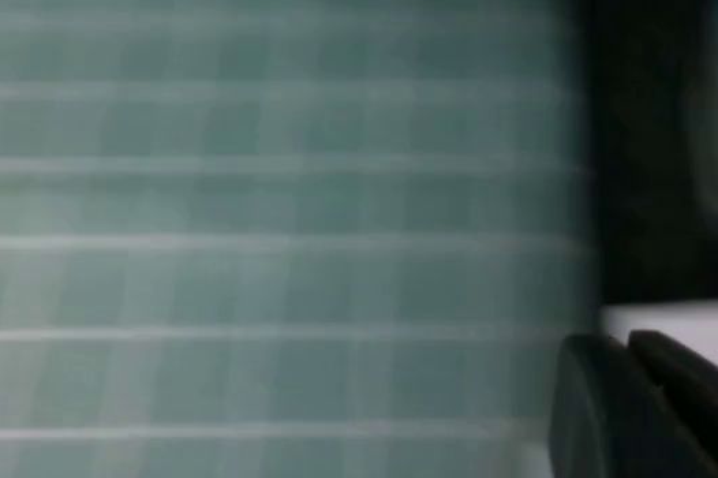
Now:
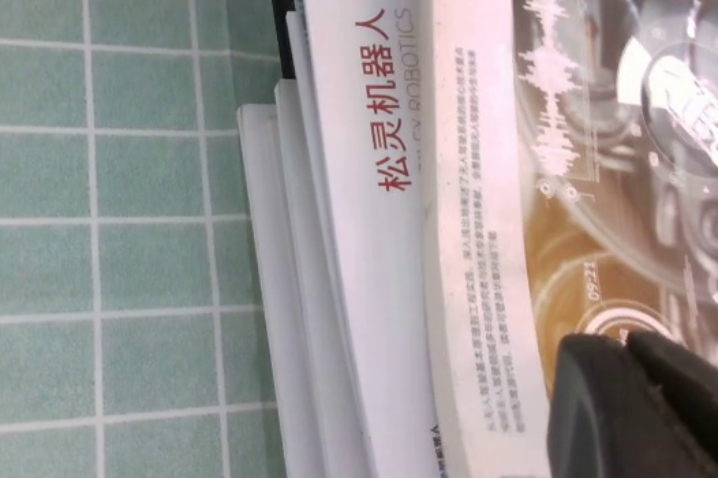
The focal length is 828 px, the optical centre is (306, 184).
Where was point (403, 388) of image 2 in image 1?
out of view
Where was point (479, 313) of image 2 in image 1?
out of view
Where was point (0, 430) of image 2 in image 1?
out of view
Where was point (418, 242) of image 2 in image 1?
out of view
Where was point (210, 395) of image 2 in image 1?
out of view
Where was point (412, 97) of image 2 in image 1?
out of view
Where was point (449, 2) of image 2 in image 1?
out of view
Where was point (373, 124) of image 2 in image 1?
out of view
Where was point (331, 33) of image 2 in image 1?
hidden
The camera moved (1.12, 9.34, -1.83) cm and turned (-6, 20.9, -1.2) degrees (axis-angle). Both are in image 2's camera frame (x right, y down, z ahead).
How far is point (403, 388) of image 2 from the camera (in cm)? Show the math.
In image 1: out of view, so can't triangulate
Depth ~ 25.6 cm
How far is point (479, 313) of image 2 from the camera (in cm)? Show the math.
In image 1: out of view, so can't triangulate
Depth ~ 26.1 cm
